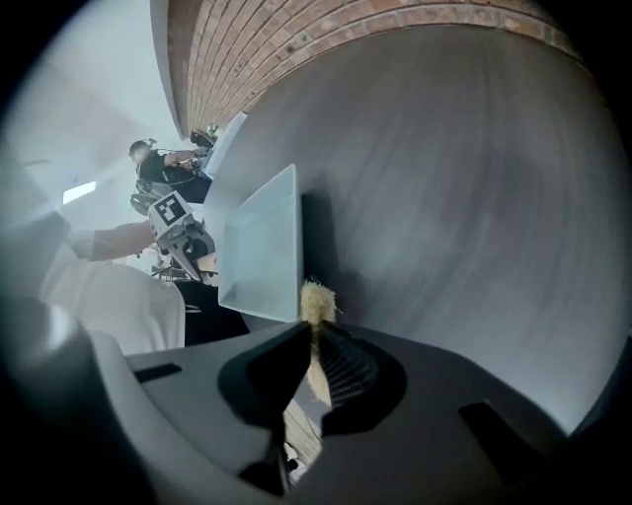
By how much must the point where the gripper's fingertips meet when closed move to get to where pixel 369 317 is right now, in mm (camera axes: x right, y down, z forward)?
(55, 4, 11)

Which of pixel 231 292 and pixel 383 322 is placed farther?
pixel 231 292

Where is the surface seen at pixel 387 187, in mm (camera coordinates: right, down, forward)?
(68, -58, 124)

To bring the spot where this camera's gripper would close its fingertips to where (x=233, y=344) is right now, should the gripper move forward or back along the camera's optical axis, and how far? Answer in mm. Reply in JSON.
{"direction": "back", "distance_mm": 41}

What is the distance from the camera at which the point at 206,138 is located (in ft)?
5.80

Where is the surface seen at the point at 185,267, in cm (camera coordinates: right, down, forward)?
(-27.4, 3.6, 25.7)

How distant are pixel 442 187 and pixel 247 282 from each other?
0.29 m

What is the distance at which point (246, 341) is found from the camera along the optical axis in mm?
71

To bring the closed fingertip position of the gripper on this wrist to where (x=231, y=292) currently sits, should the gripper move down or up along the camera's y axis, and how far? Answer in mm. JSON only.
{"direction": "down", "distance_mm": 26}

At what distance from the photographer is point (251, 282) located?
0.24 metres

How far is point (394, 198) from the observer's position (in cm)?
11.9

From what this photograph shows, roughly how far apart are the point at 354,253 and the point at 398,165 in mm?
96

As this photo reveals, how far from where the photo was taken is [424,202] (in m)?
0.10

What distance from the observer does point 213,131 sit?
3.662 feet

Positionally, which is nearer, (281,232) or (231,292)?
(281,232)

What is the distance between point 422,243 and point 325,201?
109 mm

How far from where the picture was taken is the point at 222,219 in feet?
1.29

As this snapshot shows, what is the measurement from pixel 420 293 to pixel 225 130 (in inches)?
68.14

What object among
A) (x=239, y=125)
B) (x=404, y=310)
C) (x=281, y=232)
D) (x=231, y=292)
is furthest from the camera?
(x=239, y=125)

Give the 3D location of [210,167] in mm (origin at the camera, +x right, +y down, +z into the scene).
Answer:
(-839, -679, 971)

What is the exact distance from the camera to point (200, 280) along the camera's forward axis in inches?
10.85

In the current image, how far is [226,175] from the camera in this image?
48.5cm

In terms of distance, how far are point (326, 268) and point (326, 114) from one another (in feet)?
0.81

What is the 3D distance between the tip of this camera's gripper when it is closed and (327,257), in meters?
0.07

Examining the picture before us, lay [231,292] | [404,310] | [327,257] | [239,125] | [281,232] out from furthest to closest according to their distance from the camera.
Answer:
1. [239,125]
2. [231,292]
3. [281,232]
4. [327,257]
5. [404,310]

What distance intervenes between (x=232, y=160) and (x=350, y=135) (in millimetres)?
531

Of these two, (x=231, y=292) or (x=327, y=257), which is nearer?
(x=327, y=257)
